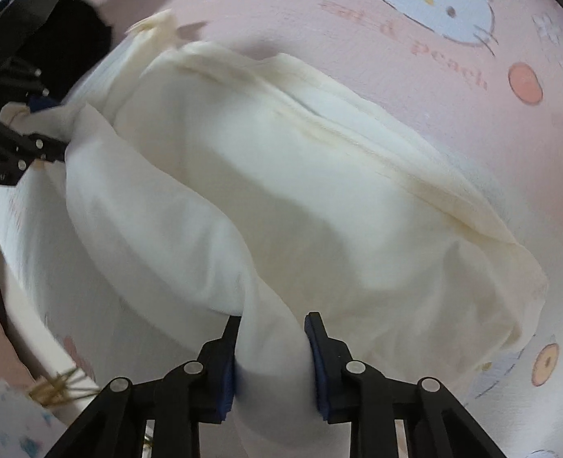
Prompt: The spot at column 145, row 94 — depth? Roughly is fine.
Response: The estimated depth of the spot at column 145, row 94 from the camera is 7 in.

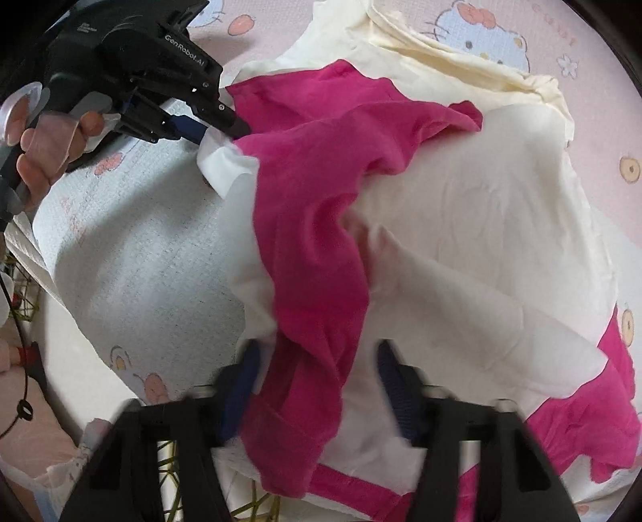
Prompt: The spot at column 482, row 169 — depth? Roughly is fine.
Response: The estimated depth of the spot at column 482, row 169 from the camera is 6 in.

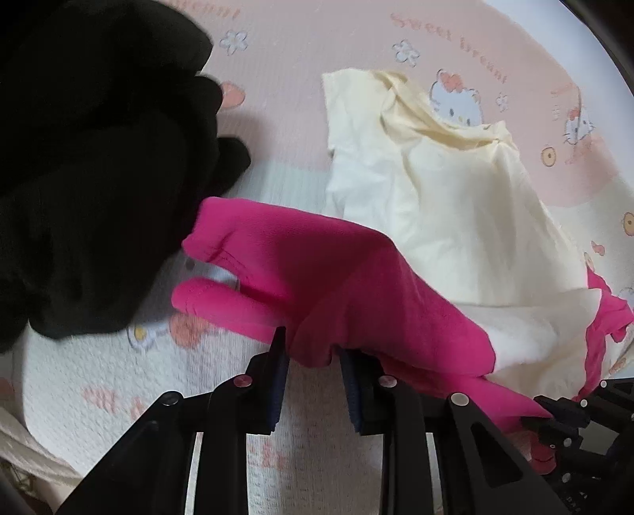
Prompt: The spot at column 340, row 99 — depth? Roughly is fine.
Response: The estimated depth of the spot at column 340, row 99 from the camera is 13 in.

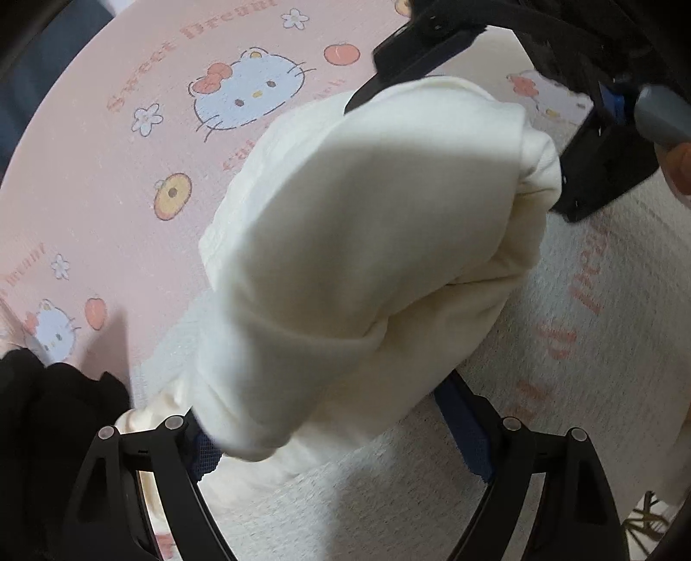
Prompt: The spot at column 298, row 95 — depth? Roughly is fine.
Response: The estimated depth of the spot at column 298, row 95 from the camera is 12 in.

